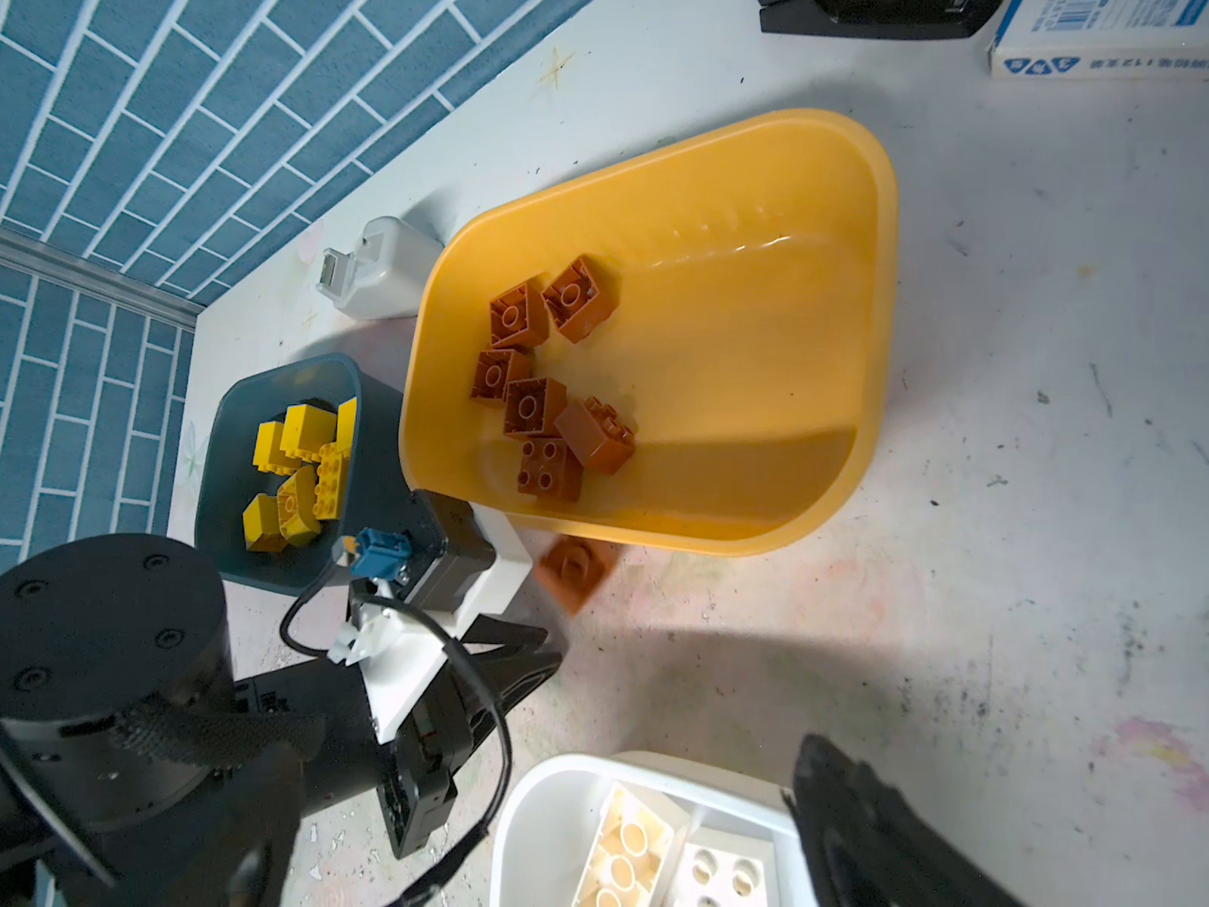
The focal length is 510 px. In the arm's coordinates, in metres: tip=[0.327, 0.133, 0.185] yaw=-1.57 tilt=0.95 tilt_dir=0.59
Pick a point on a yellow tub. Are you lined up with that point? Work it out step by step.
Yellow tub: pixel (883, 314)
Spot straight below the gripper: (771, 684)
Gap right in the picture ≈ 0.065 m
Gap up in the picture ≈ 0.115 m
Picture right, in the arm's axes = (cos(yaw), sin(yaw)) = (cos(-1.57), sin(-1.57)) = (0.001, -1.000)
Picture up, in the arm's axes = (-sin(yaw), cos(yaw)) = (1.000, 0.001)
Move = gap right · picture right + gap up · picture up = 0.065 · (0.001, -1.000) + 0.115 · (1.000, 0.001) = (0.115, -0.065) m
New position = tip + move = (0.327, 0.133) + (0.115, -0.065) = (0.442, 0.068) m
Length of the move = √(0.115² + (-0.065)²) = 0.132 m
Lined up (within 0.02 m)? 0.132 ≥ 0.02, so no
